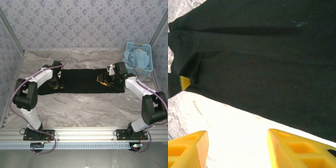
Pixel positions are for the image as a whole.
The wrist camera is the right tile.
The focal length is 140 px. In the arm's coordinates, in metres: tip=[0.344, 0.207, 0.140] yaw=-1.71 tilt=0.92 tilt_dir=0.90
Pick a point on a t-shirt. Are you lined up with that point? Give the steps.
T-shirt: pixel (270, 70)
Going straight down, the gripper lands at: (308, 108)
Gap right in the image ≈ -0.055 m
Gap up in the image ≈ 0.053 m
Image right, in the arm's axes = (cos(yaw), sin(yaw)) = (cos(-1.71), sin(-1.71)) = (-0.139, -0.990)
Image up, in the arm's axes = (-sin(yaw), cos(yaw)) = (0.990, -0.139)
Move = gap right · image right + gap up · image up = -0.055 · (-0.139, -0.990) + 0.053 · (0.990, -0.139) = (0.060, 0.047) m
New position = tip + move = (0.344, 0.207) + (0.060, 0.047) = (0.404, 0.254) m
Length of the move = √(0.060² + 0.047²) = 0.076 m
Lined up (within 0.02 m)? 0.076 ≥ 0.02, so no
